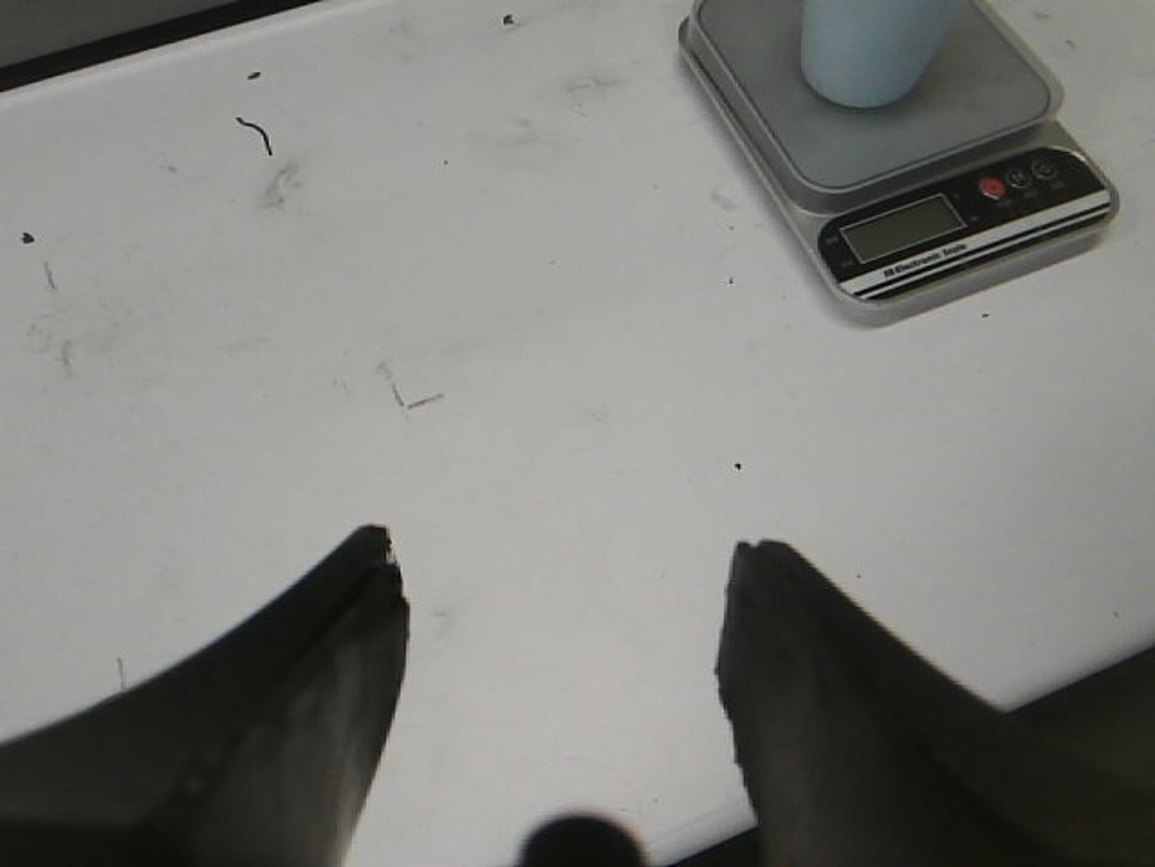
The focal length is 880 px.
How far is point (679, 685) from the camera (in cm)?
33.9
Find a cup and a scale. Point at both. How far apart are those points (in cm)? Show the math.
Cup: pixel (876, 47), depth ≈ 38.3 cm
Scale: pixel (939, 226), depth ≈ 40.9 cm
Difference across the image ≈ 8.1 cm
Depth difference = 40.9 - 38.3 = 2.6 cm
Total distance = sqrt(difference across the image^2 + depth difference^2) = sqrt(8.1^2 + 2.6^2) = 8.5 cm
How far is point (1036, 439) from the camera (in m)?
0.38
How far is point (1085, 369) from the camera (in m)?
0.40
